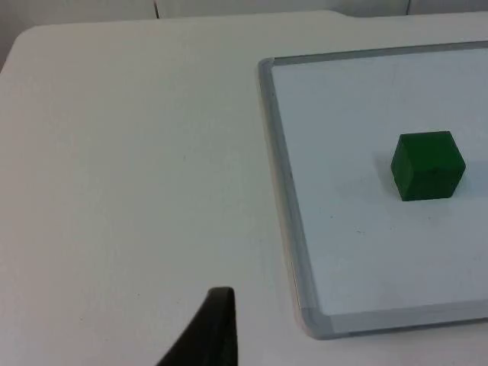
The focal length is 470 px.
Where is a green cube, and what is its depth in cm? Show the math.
Pixel: (428, 164)
Edges: (391, 168), (464, 162)
Size in pixels = √((464 − 391)² + (168 − 162)²) = 73 px
Actual size ≈ 7.1 cm
Depth = focal length × actual size / size in pixels = 470 × 7.1 / 73 = 45.7 cm
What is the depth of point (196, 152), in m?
0.53
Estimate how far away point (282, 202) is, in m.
0.48
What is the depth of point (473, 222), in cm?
45.8
